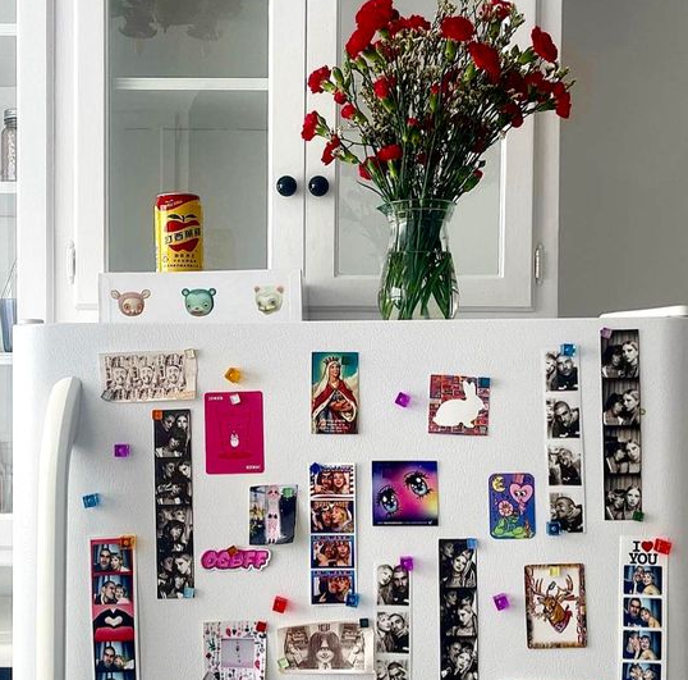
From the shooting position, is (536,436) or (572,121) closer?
(536,436)

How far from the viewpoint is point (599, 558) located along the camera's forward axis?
1.06m

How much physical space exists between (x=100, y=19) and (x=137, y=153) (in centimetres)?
20

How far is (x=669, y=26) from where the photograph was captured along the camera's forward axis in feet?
6.13

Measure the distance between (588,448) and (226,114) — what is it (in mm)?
795

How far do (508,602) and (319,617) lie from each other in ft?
0.67

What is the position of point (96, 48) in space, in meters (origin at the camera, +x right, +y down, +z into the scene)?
(-0.37, -0.44, 1.48)

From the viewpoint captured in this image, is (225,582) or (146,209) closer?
(225,582)

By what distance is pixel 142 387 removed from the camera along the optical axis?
1072mm

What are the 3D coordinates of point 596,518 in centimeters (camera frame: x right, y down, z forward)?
(27, 19, 106)

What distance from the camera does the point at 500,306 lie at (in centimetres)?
147

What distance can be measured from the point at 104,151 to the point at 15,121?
10.7 inches

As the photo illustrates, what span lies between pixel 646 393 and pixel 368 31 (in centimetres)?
55

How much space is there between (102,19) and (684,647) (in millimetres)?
1168

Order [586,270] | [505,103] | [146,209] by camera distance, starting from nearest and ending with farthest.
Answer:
[505,103] < [146,209] < [586,270]

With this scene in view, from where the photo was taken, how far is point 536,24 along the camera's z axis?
1.47 meters

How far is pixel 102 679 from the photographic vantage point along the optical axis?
3.42 feet

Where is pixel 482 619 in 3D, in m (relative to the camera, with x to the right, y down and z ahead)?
(0.15, 0.30, 1.05)

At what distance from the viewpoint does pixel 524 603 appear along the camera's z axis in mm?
1053

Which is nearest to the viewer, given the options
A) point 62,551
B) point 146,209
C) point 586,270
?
point 62,551

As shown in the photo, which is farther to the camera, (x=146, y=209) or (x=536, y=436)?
(x=146, y=209)

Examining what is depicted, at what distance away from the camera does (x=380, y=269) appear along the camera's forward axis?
1494 mm

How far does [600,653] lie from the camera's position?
1.05m
